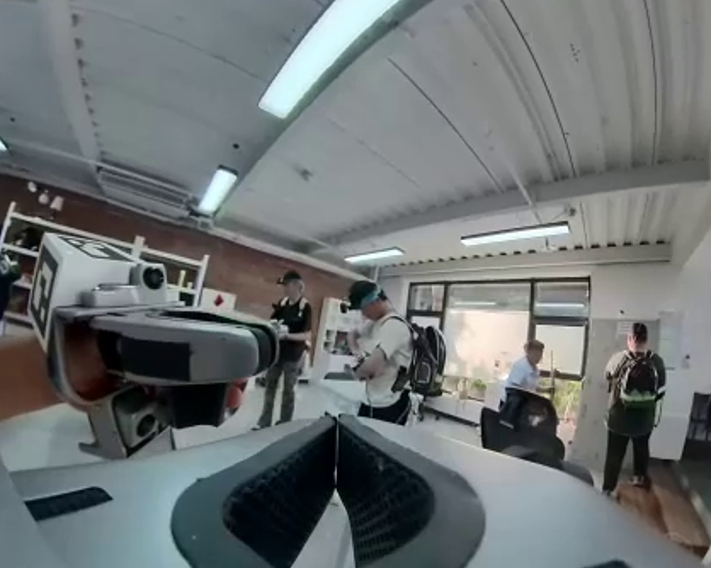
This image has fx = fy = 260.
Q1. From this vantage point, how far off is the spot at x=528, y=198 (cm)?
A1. 212.0 cm or so.

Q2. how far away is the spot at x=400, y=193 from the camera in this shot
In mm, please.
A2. Looks like 3002 mm.

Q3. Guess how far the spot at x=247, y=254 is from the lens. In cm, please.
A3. Somewhere near 463.4 cm.

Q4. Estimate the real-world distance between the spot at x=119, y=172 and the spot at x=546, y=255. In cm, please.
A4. I get 660.8 cm.

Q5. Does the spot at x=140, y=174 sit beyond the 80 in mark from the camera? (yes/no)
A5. yes

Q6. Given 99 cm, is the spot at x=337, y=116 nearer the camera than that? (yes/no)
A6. no

